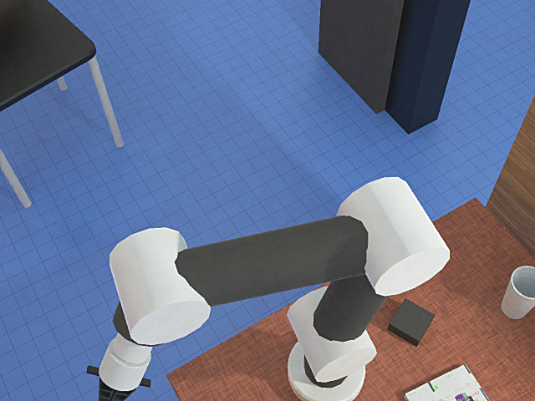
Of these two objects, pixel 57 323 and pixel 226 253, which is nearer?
pixel 226 253

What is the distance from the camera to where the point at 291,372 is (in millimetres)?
1187

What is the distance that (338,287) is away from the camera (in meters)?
0.94

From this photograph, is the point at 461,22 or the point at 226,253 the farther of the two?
the point at 461,22

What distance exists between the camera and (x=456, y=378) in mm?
1194

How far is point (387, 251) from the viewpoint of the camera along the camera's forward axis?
2.660ft

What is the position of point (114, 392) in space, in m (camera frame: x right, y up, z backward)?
(-0.220, -0.276, -0.958)

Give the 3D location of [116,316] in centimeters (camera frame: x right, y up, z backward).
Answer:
(-20.0, -15.4, -88.6)

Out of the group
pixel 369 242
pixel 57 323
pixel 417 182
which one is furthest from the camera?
pixel 417 182

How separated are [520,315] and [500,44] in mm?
1668

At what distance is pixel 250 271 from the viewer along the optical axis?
83.9cm

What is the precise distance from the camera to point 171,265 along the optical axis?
33.44 inches

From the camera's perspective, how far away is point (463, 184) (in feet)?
7.41

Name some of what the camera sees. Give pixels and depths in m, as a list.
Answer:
- box (410, 322): 1.242 m

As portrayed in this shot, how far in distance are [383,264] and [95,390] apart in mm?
1330

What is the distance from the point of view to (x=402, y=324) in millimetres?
1239

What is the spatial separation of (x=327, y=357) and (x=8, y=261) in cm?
145.8

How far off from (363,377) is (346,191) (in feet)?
3.71
